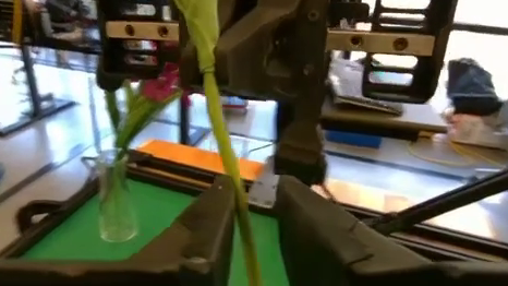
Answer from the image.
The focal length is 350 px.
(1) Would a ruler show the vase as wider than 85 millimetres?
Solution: No.
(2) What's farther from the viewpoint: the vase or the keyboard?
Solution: The keyboard.
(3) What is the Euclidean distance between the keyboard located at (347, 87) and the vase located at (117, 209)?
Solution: 716 millimetres.
